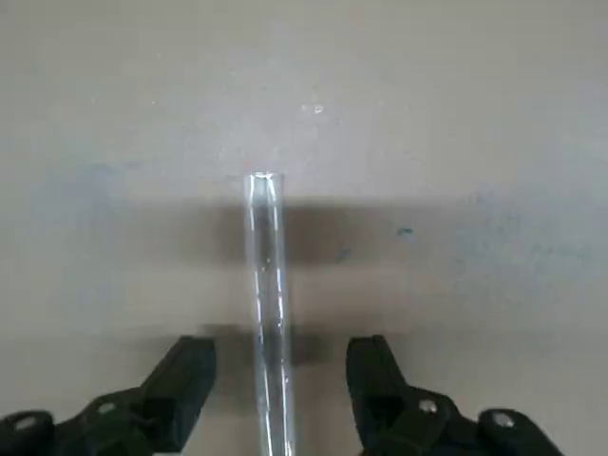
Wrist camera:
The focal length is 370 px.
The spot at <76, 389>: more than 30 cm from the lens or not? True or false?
false
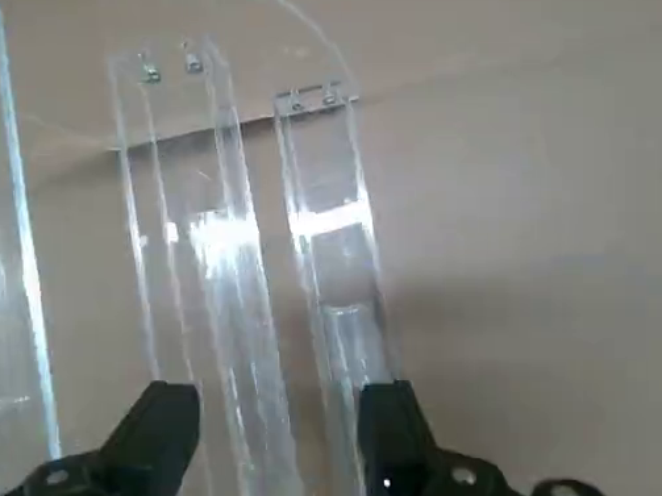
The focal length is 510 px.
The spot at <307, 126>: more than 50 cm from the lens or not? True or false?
false
